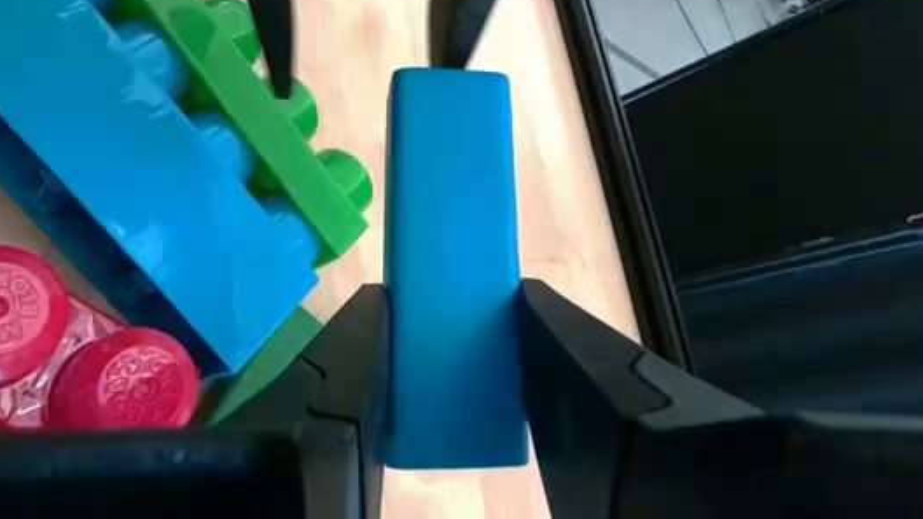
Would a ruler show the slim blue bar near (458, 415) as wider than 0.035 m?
no
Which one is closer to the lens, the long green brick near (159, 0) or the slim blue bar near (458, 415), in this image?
slim blue bar
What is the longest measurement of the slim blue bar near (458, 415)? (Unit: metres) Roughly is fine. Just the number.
0.07
